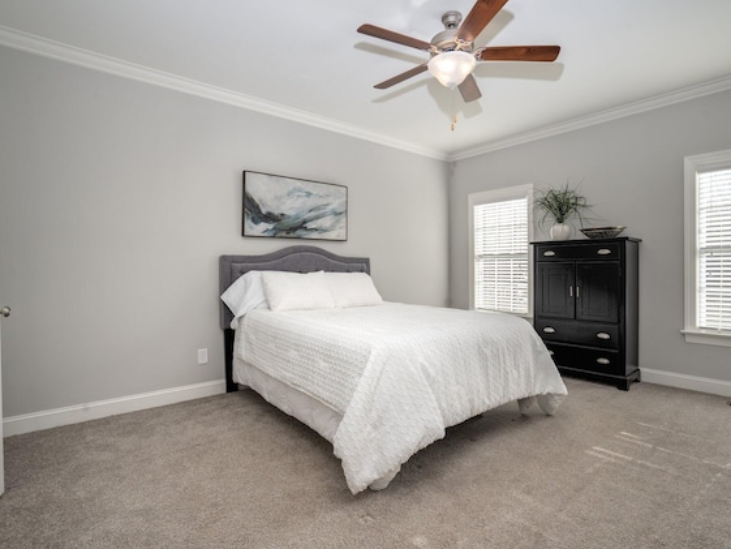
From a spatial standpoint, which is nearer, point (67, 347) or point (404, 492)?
point (404, 492)

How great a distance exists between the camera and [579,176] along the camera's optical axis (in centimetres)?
415

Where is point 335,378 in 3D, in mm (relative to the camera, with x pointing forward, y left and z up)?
(2102, 156, -549)

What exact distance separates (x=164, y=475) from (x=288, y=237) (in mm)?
2297

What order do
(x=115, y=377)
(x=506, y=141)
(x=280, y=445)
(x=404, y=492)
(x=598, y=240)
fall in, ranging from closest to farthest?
(x=404, y=492) → (x=280, y=445) → (x=115, y=377) → (x=598, y=240) → (x=506, y=141)

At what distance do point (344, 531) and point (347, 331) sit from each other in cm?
97

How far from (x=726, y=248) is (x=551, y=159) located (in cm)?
180

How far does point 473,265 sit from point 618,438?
9.75ft

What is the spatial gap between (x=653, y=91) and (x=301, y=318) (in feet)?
11.9

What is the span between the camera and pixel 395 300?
15.7ft

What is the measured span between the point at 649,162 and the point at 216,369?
4.36 metres

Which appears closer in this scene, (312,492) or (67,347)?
(312,492)

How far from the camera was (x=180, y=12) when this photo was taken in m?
2.41

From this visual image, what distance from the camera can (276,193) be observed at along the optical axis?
148 inches

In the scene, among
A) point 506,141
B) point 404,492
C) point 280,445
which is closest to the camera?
point 404,492

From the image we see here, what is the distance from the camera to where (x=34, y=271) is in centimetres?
271

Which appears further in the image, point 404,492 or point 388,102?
point 388,102

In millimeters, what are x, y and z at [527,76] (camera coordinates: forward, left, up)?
(3183, -1306, 1598)

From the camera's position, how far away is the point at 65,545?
1570mm

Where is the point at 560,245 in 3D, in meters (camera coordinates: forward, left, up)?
(3.86, -1.92, 0.28)

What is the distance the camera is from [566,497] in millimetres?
1827

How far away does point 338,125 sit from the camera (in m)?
4.23

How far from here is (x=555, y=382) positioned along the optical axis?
8.83 feet
